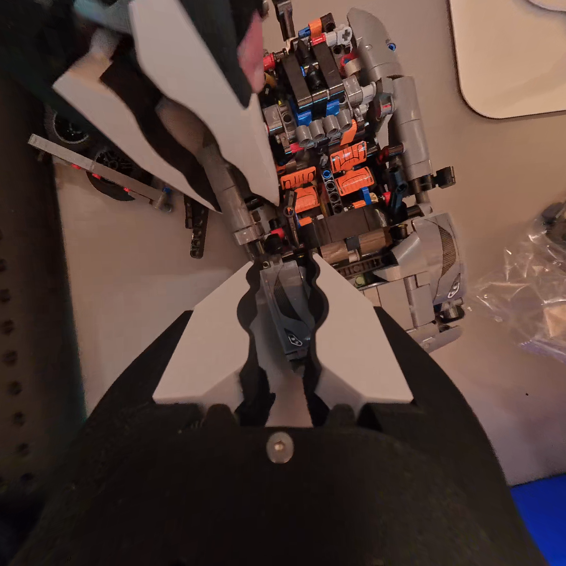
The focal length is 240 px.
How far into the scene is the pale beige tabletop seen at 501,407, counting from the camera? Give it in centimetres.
18.4 cm or so.
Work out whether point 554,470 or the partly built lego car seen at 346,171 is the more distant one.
Point 554,470 is the farther one.
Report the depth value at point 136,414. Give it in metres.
About 0.058 m.
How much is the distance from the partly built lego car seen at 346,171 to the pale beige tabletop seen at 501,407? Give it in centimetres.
Best guess: 21.4 cm.
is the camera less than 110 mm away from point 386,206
No.
